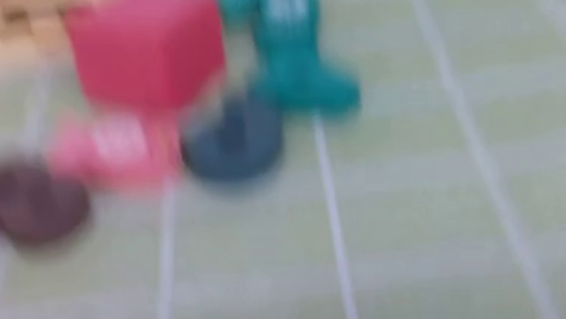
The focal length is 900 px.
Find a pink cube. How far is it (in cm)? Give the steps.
Position in the image: (146, 45)
Edges: (77, 66), (222, 31)
Span in pixels = sqrt((222 - 77)^2 + (66 - 31)^2) = 149 px
Physical span ≈ 5.2 cm
Depth = focal length * physical span / span in pixels = 900 * 5.2 / 149 = 31.4 cm
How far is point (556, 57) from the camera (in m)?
0.335
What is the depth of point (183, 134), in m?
0.294
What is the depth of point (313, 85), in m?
0.309
